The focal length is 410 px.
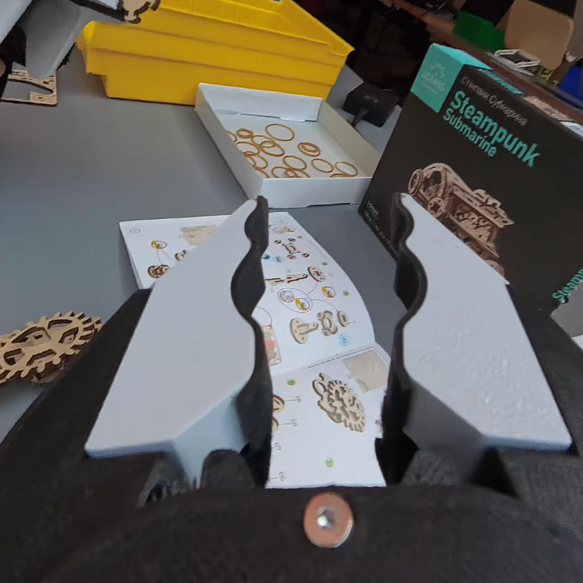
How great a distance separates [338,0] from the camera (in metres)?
4.00

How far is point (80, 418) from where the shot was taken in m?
0.07

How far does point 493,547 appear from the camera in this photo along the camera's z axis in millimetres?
50

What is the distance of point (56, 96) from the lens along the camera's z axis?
0.40m

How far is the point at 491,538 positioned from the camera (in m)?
0.05

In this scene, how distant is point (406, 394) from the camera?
0.238 ft

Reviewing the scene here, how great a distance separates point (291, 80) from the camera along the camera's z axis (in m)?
0.48

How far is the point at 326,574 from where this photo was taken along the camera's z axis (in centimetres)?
5.1
